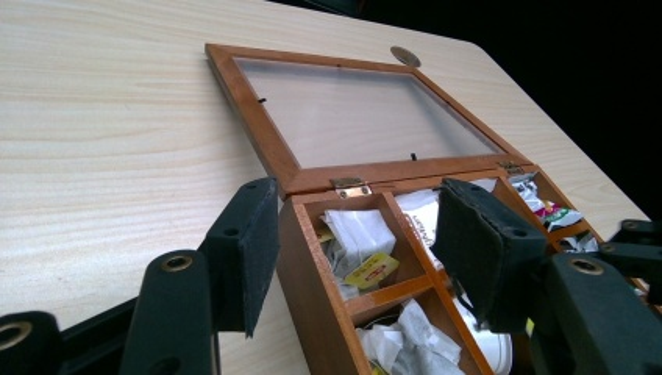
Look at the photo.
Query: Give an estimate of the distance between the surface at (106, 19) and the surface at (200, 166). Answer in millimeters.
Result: 174
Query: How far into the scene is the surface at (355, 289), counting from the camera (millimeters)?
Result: 199
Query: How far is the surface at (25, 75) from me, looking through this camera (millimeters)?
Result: 225
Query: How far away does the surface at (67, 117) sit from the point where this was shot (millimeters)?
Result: 218
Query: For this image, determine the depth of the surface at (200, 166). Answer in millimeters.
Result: 235
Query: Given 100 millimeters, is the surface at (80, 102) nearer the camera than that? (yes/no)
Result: no
